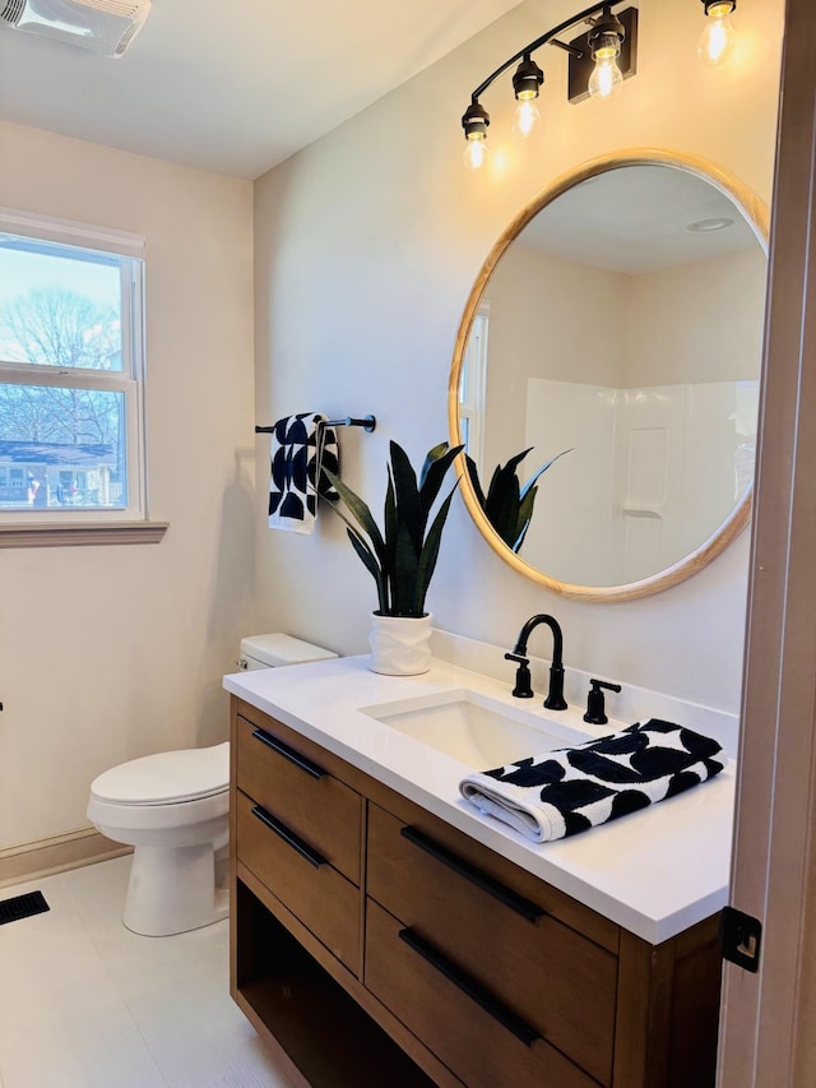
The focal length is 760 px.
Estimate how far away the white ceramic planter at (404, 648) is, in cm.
192.7
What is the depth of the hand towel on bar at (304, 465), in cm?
248.4
